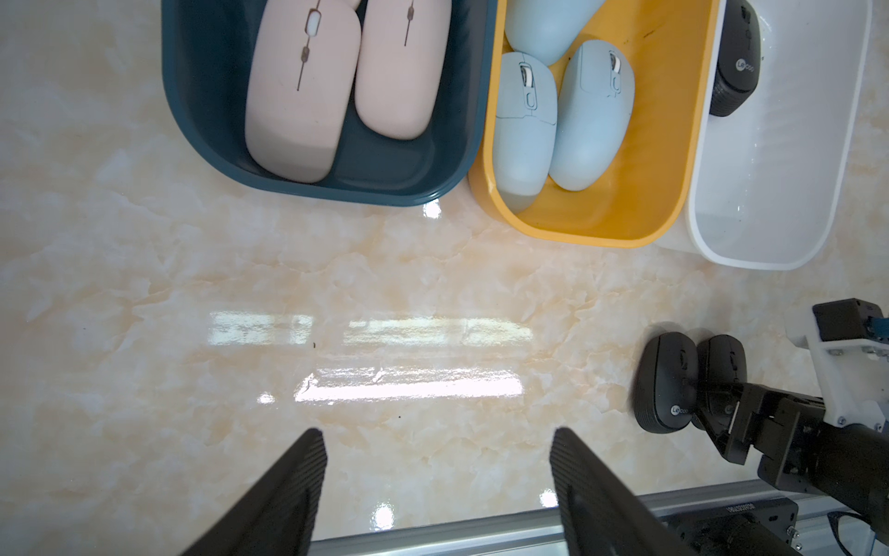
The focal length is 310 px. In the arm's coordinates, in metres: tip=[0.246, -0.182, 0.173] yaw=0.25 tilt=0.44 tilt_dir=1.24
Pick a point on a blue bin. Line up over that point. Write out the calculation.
Blue bin: pixel (384, 170)
Where the gripper would land: (390, 316)
Gap right in the picture ≈ -0.002 m
Gap up in the picture ≈ 0.108 m
Picture right, in the arm's axes = (cos(yaw), sin(yaw)) = (cos(0.25), sin(0.25)) = (0.969, 0.247)
Picture up, in the arm's axes = (-sin(yaw), cos(yaw)) = (-0.247, 0.969)
Move = gap right × picture right + gap up × picture up = -0.002 × (0.969, 0.247) + 0.108 × (-0.247, 0.969) = (-0.029, 0.104) m
Goal = tip + move = (0.246, -0.182) + (-0.029, 0.104) = (0.217, -0.078) m
Length of the move = √((-0.029)² + 0.104²) = 0.108 m
Lined up before moving (within 0.02 m)? 0.108 ≥ 0.02, so no
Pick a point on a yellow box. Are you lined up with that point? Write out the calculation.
Yellow box: pixel (622, 213)
Where the gripper would land: (390, 316)
Gap right in the picture ≈ 0.199 m
Gap up in the picture ≈ 0.078 m
Picture right, in the arm's axes = (cos(yaw), sin(yaw)) = (cos(0.25), sin(0.25)) = (0.969, 0.247)
Picture up, in the arm's axes = (-sin(yaw), cos(yaw)) = (-0.247, 0.969)
Move = gap right × picture right + gap up × picture up = 0.199 × (0.969, 0.247) + 0.078 × (-0.247, 0.969) = (0.174, 0.125) m
Goal = tip + move = (0.246, -0.182) + (0.174, 0.125) = (0.420, -0.057) m
Length of the move = √(0.174² + 0.125²) = 0.214 m
Lined up (within 0.02 m)? 0.214 ≥ 0.02, so no
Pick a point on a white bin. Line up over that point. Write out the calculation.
White bin: pixel (754, 218)
Where the gripper would land: (390, 316)
Gap right in the picture ≈ 0.368 m
Gap up in the picture ≈ 0.075 m
Picture right, in the arm's axes = (cos(yaw), sin(yaw)) = (cos(0.25), sin(0.25)) = (0.969, 0.247)
Picture up, in the arm's axes = (-sin(yaw), cos(yaw)) = (-0.247, 0.969)
Move = gap right × picture right + gap up × picture up = 0.368 × (0.969, 0.247) + 0.075 × (-0.247, 0.969) = (0.338, 0.164) m
Goal = tip + move = (0.246, -0.182) + (0.338, 0.164) = (0.584, -0.018) m
Length of the move = √(0.338² + 0.164²) = 0.376 m
Lined up before moving (within 0.02 m)? 0.376 ≥ 0.02, so no
